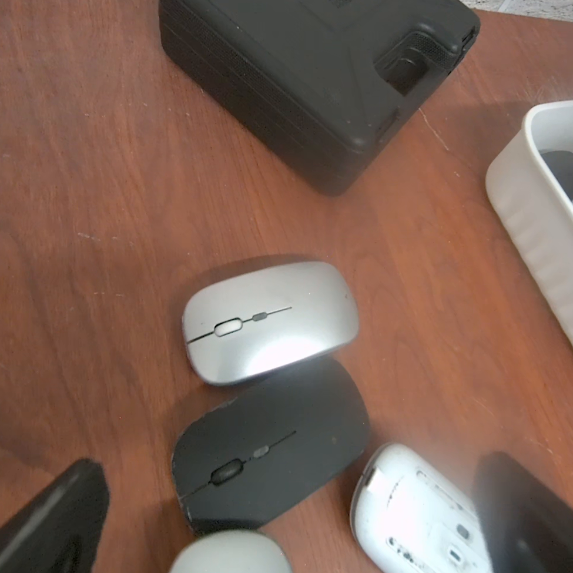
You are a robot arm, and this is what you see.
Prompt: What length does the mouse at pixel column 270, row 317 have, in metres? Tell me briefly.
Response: It measures roughly 0.107 metres.

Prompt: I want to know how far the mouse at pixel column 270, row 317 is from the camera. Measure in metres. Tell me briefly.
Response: 0.229 metres or so.

